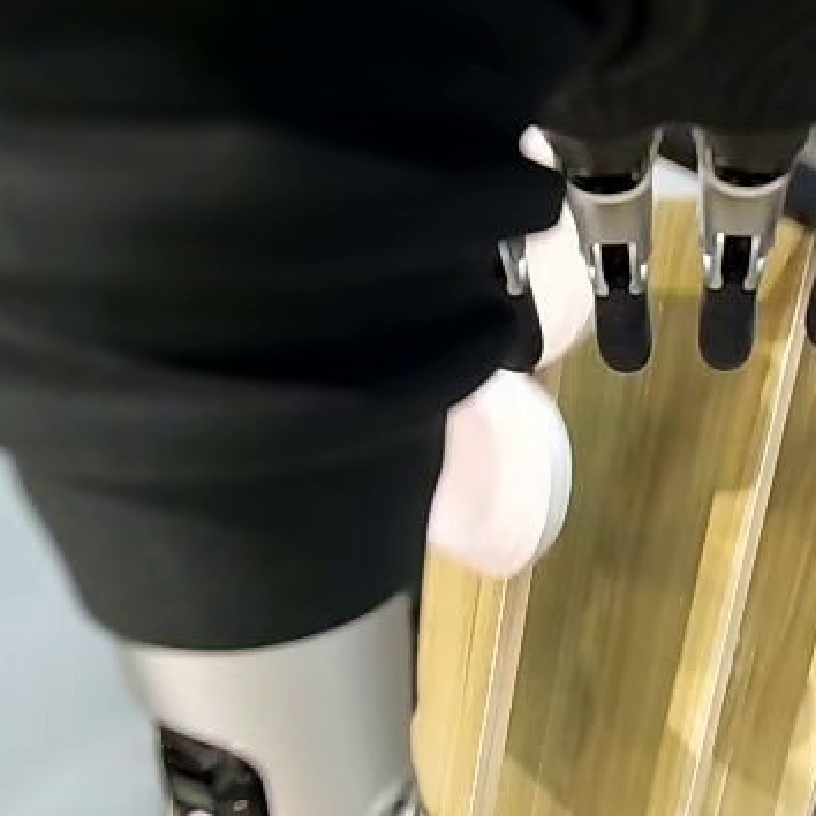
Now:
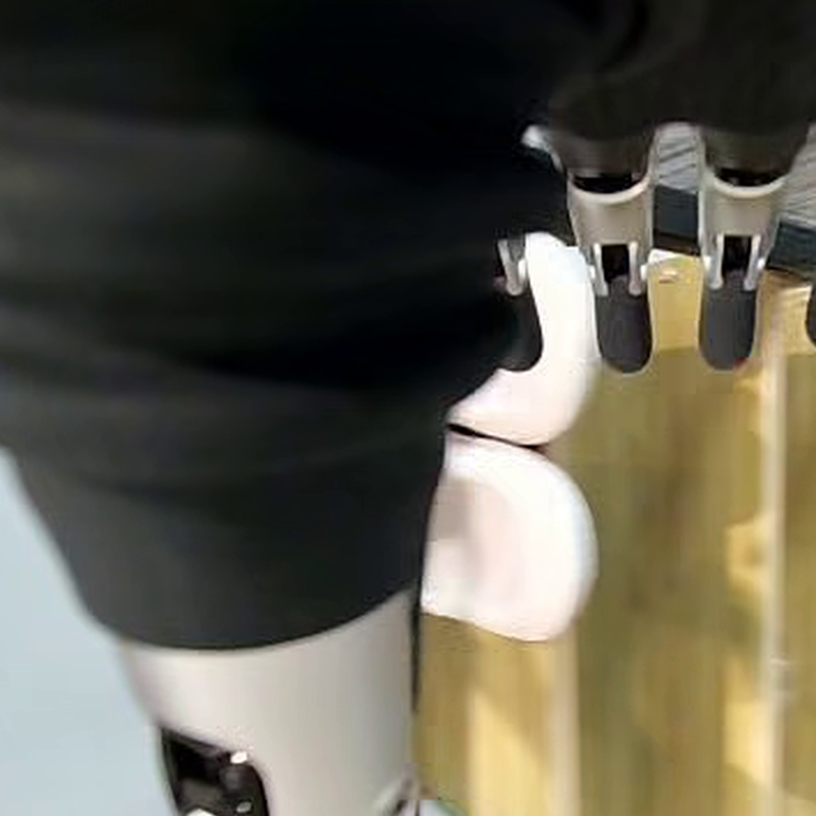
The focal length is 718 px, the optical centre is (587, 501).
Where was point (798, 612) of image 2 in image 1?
[764, 593]
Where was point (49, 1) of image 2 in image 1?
on the gripper
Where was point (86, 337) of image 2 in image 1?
on the gripper
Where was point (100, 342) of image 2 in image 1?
on the gripper
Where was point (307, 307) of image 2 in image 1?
on the gripper
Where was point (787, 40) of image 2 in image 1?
on the gripper
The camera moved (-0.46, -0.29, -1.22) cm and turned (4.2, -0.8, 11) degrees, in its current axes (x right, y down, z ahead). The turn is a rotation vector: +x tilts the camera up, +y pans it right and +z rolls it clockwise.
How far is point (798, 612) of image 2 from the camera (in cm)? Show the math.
Match in image 1: (764, 593)
Lens distortion: small
With the camera's turn undone = (764, 593) rotated by (-4.2, 0.8, -11) degrees = (796, 610)
Parallax in x = 796 - 798 = -2 px, too small to triangulate
Depth by eye ≈ 63.5 cm
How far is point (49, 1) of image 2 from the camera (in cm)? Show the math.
Match in image 1: it moves with the camera, so can't triangulate
Depth by eye ≈ 3.5 cm
